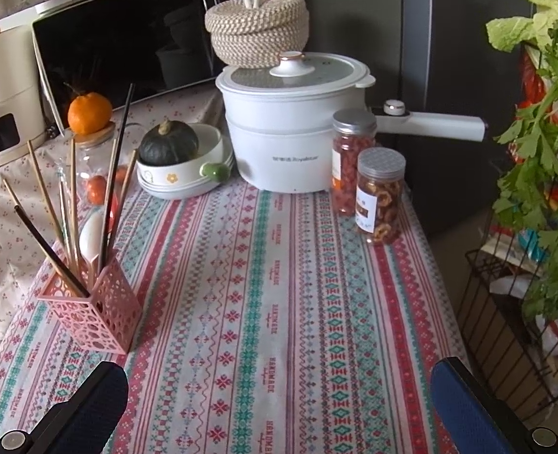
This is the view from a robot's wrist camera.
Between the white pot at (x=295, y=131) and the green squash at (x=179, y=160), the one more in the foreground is the white pot.
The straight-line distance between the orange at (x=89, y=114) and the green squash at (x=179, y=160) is 18.7 cm.
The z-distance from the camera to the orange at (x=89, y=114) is 52.9 cm.
